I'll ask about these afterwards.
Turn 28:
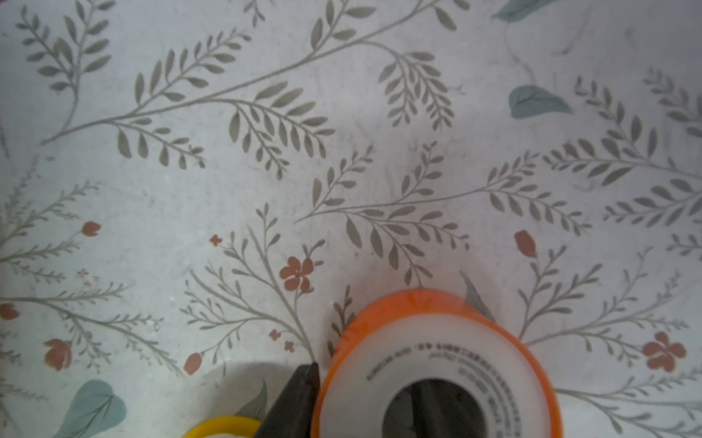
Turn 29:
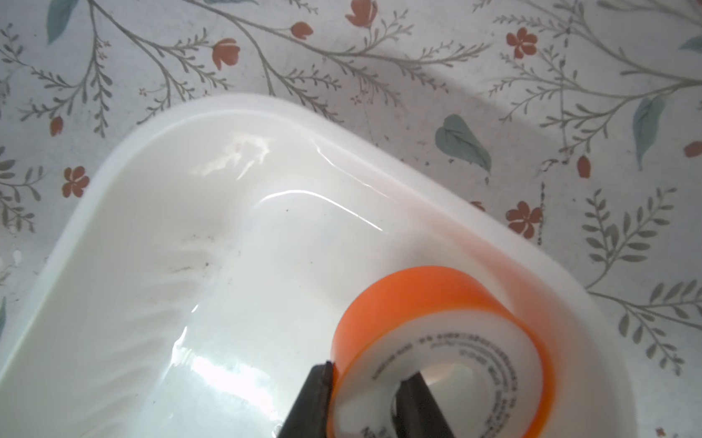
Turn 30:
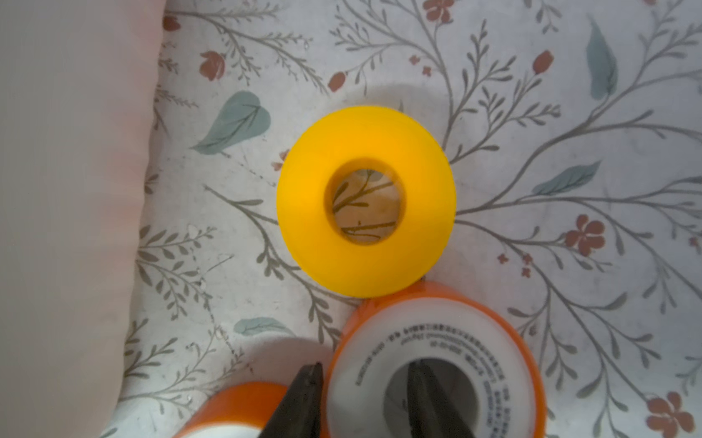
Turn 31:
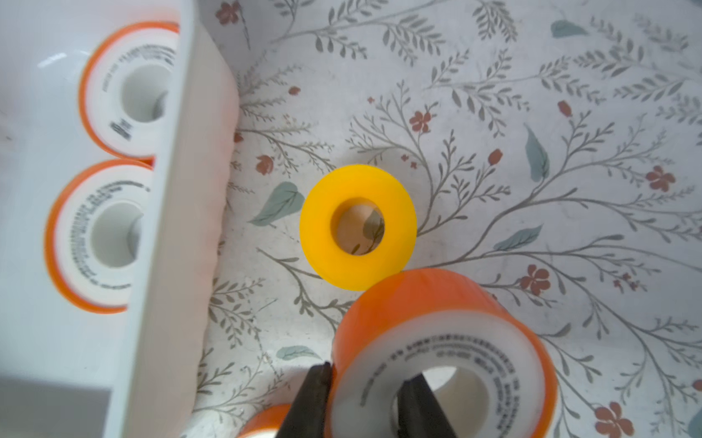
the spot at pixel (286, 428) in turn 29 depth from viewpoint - 6.7cm.
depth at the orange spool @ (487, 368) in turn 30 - 8.0cm.
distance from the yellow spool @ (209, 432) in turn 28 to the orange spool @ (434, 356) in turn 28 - 9.0cm.
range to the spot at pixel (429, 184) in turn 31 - 16.4cm.
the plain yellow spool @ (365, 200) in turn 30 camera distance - 11.6cm.
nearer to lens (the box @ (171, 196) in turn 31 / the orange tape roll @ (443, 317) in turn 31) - The orange tape roll.
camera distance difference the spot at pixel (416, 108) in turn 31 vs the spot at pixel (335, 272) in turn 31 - 3.5cm.
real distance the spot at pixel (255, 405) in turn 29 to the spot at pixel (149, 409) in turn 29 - 5.3cm.
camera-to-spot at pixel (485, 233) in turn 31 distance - 15.8cm.
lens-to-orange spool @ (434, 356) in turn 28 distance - 7.7cm.
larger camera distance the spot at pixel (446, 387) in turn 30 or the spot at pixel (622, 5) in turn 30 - The spot at pixel (622, 5) in turn 30.
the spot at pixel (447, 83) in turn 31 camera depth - 17.2cm.
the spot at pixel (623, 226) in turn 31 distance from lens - 15.1cm.
